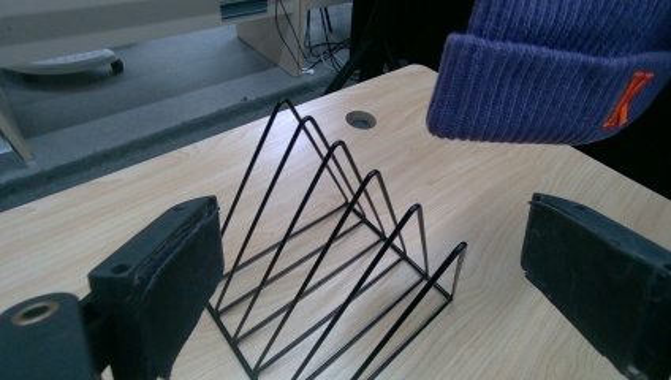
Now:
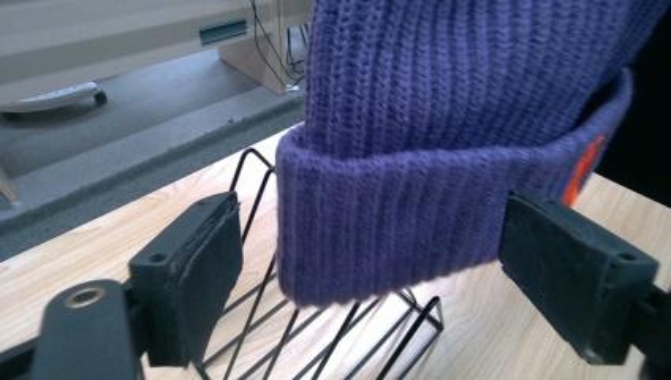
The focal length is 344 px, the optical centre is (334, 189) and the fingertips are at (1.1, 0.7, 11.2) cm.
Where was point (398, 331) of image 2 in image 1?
[406, 299]
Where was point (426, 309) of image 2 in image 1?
[433, 279]
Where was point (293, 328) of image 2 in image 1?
[308, 286]
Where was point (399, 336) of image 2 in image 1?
[406, 304]
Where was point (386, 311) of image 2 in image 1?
[397, 279]
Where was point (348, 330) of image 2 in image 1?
[358, 294]
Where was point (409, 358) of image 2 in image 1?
[417, 324]
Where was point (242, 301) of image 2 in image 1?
[261, 256]
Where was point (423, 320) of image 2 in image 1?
[429, 290]
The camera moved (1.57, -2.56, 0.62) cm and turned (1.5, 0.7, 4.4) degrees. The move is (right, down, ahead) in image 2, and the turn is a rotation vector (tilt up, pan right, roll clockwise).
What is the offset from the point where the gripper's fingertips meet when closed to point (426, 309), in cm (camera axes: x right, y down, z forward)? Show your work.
In image 1: (433, 279)
Lens distortion: small
Corrected for the turn = (433, 279) rotated by (-1.5, -0.7, -4.4) degrees = (436, 281)
Disparity in y = 281 − 309 = -28 px
Pixels from centre = 281 − 189 = 92 px
Depth = (focal length × move down − pixels from centre × move ahead) / disparity = (344 × (-2.56) − 92 × 0.62) / (-28) = (-880.64 − 57.04) / (-28) = -937.68 / (-28) = 33.5 cm
Right of the camera = (x − centre x) × depth / focal length = (426 − 334) × 33.5 / 344 = 9.0 cm
Down from the camera = (y − centre y) × depth / focal length = (309 − 189) × 33.5 / 344 = 11.7 cm
Offset = (right, down, depth) − fingertips = (9.0, 11.7, 33.5) − (1.1, 0.7, 11.2) = (7.9, 11.0, 22.3) cm
Between the fingers? no
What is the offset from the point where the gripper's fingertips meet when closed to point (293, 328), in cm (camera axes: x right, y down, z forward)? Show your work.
In image 1: (308, 286)
Lens distortion: small
Corrected for the turn = (308, 286) rotated by (-1.5, -0.7, -4.4) degrees = (311, 298)
Disparity in y = 298 − 328 = -30 px
Pixels from centre = 298 − 189 = 109 px
Depth = (focal length × move down − pixels from centre × move ahead) / disparity = (344 × (-2.56) − 109 × 0.62) / (-30) = (-880.64 − 67.58) / (-30) = -948.22 / (-30) = 31.6 cm
Right of the camera = (x − centre x) × depth / focal length = (293 − 334) × 31.6 / 344 = -3.8 cm
Down from the camera = (y − centre y) × depth / focal length = (328 − 189) × 31.6 / 344 = 12.8 cm
Offset = (right, down, depth) − fingertips = (-3.8, 12.8, 31.6) − (1.1, 0.7, 11.2) = (-4.9, 12.1, 20.4) cm
Between the fingers? no
